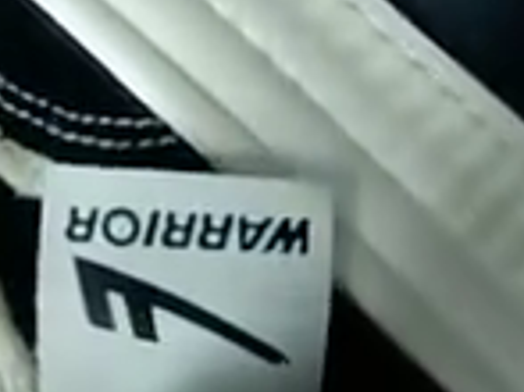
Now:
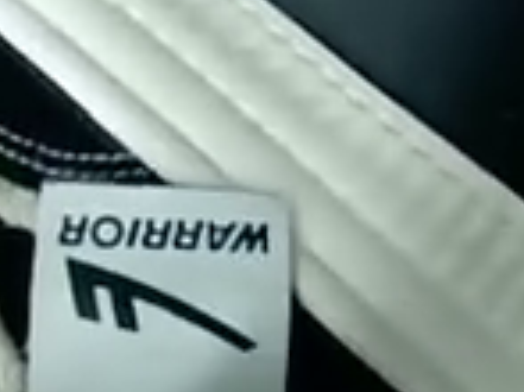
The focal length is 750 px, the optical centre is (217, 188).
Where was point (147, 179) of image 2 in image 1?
[174, 151]
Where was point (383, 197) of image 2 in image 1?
[442, 173]
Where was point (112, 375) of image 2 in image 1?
[128, 387]
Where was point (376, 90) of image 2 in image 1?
[428, 41]
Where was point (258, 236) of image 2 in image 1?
[296, 235]
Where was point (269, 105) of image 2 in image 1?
[315, 62]
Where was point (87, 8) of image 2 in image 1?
out of view
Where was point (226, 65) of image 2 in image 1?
[266, 14]
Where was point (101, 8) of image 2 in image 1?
out of view
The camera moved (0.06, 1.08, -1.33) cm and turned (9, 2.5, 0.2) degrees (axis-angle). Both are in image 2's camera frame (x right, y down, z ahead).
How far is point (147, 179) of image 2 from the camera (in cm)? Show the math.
Match in image 1: (174, 151)
Lens distortion: small
Corrected for the turn = (174, 151) rotated by (-9, -2.5, -0.2) degrees = (141, 269)
Parallax in y = 269 - 179 = 90 px
Pixels from centre = 269 - 188 = 81 px
Depth = (focal length * move down - pixels from centre * move ahead) / parallax = (750 * 1.08 - 81 * (-1.33)) / 90 = (810 - (-107.73)) / 90 = 917.73 / 90 = 10.2 cm
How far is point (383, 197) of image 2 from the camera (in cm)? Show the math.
Match in image 1: (442, 173)
Lens distortion: too large to triangulate
Depth by eye ≈ 10.3 cm
